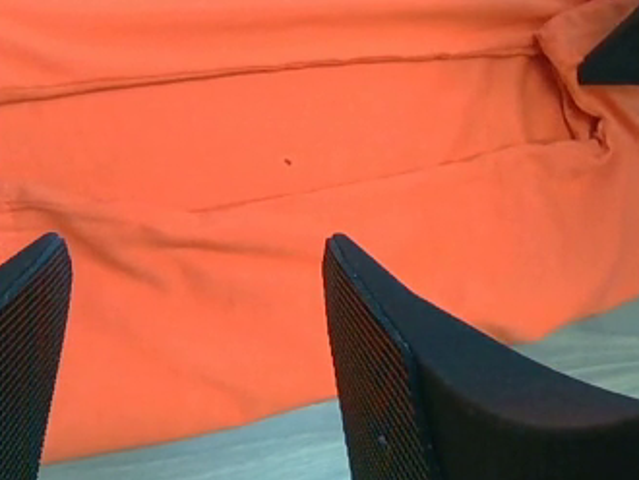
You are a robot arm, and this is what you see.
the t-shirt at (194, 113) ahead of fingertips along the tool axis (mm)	177
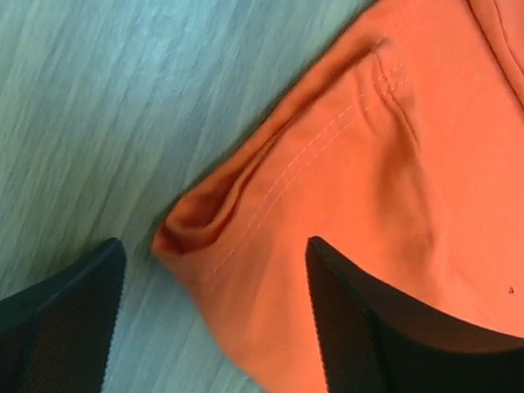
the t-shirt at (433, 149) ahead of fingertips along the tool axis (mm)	54
